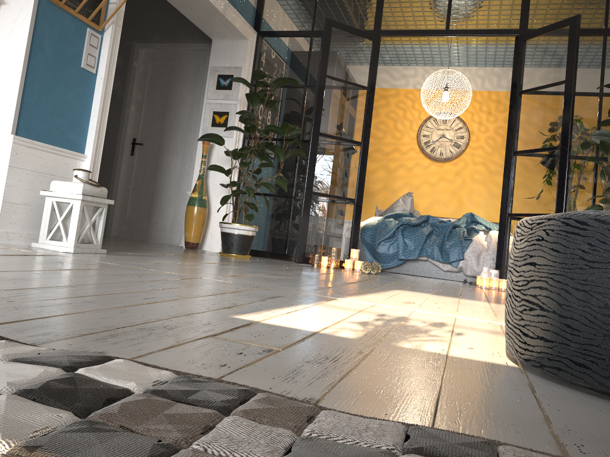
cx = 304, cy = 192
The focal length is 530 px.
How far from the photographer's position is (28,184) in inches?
118

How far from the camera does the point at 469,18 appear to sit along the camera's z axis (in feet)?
16.4

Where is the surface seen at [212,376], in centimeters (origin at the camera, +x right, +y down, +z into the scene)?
(-14, 28, 79)

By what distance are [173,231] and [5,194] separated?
308 centimetres

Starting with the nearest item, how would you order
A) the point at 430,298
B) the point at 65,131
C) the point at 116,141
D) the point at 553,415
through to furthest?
1. the point at 553,415
2. the point at 430,298
3. the point at 65,131
4. the point at 116,141

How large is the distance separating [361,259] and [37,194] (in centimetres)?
334

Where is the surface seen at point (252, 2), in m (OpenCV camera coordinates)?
(-0.55, -2.02, 5.59)

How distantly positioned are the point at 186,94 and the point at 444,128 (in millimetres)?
3667

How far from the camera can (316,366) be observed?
94 centimetres

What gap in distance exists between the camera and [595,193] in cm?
450

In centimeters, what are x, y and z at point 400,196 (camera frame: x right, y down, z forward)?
(138, 5, 764)

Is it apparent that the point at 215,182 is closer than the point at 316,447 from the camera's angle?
No

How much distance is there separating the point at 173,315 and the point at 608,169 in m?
3.63

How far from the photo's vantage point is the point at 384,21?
525 centimetres

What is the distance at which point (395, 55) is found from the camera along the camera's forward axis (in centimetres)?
748

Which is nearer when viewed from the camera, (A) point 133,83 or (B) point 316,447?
(B) point 316,447

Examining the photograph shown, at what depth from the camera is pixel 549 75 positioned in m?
4.48

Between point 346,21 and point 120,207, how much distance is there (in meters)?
3.30

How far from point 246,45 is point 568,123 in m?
3.16

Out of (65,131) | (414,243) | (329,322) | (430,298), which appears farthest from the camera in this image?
(414,243)

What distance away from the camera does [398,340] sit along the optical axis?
1.32m

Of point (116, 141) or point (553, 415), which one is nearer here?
point (553, 415)

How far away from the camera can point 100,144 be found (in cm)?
349
